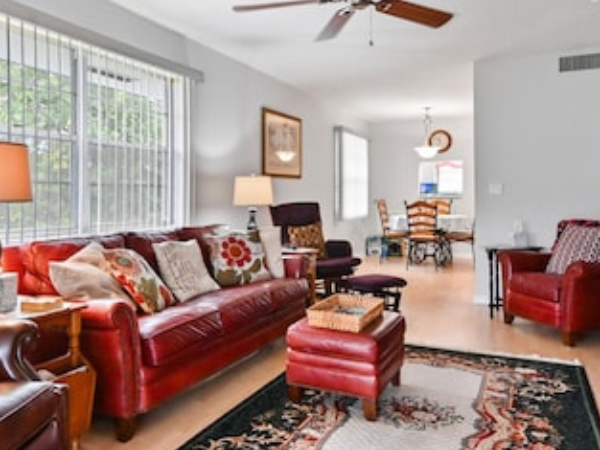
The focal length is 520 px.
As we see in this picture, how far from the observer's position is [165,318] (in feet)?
8.87

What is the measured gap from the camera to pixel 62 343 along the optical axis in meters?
2.45

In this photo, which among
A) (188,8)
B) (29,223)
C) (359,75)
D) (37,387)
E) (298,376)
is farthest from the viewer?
(359,75)

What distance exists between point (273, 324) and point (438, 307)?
7.41 feet

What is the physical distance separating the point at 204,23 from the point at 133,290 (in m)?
2.43

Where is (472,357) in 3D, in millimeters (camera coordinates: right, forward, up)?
(1174, 3554, -901)

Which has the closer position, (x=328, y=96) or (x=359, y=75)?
(x=359, y=75)

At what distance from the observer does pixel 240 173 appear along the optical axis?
5367mm

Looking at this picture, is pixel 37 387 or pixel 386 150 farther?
pixel 386 150

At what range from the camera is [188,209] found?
179 inches

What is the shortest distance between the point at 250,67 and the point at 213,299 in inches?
122

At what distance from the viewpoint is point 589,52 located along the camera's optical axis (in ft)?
16.6

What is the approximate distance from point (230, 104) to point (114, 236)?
2.23 meters

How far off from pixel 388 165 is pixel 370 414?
7508mm

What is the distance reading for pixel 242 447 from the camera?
2.30m

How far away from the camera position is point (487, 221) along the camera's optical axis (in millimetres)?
5539

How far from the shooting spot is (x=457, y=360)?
3469 millimetres

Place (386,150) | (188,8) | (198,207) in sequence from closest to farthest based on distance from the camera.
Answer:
(188,8) → (198,207) → (386,150)

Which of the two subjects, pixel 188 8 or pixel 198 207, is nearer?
pixel 188 8

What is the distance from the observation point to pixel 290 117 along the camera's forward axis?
20.7 feet

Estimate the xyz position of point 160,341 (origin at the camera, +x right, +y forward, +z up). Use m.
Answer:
(-0.68, 2.51, -0.56)

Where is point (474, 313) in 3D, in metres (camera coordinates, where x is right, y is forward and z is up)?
(1.65, 4.93, -0.83)

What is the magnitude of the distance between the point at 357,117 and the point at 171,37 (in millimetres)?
4962
